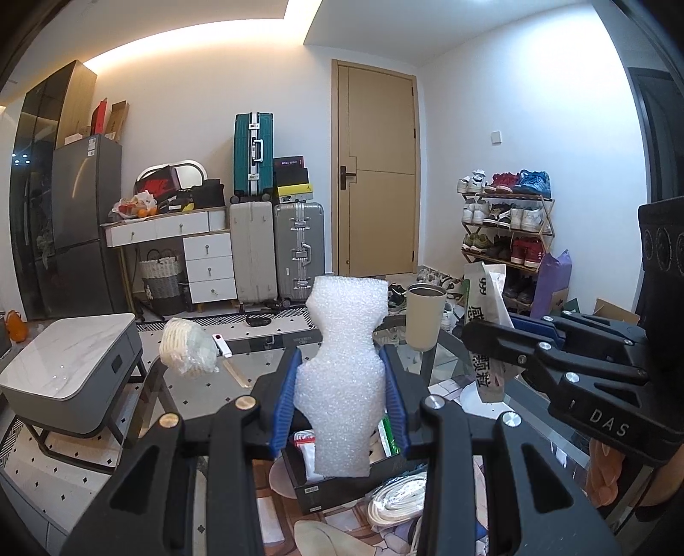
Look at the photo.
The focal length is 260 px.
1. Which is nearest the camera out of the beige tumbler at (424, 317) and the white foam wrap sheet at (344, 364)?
The white foam wrap sheet
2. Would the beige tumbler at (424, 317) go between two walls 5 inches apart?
Yep
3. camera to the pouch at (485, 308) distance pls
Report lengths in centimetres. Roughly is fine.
13 centimetres
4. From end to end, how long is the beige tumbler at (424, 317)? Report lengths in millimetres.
139 millimetres
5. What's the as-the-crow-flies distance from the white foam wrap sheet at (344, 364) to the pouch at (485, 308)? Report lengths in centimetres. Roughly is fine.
8 centimetres
